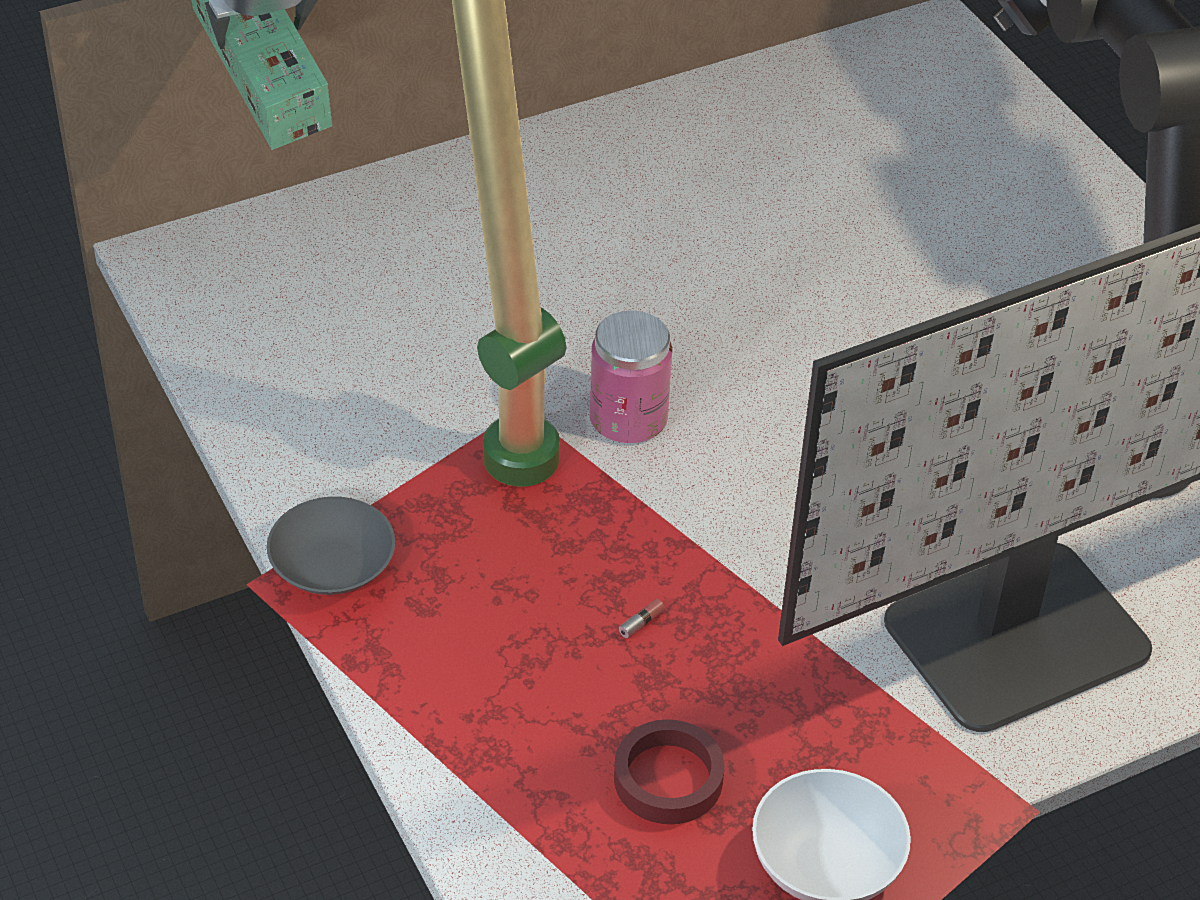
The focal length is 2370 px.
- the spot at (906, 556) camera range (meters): 2.09
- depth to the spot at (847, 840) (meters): 2.12
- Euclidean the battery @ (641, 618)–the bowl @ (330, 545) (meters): 0.32
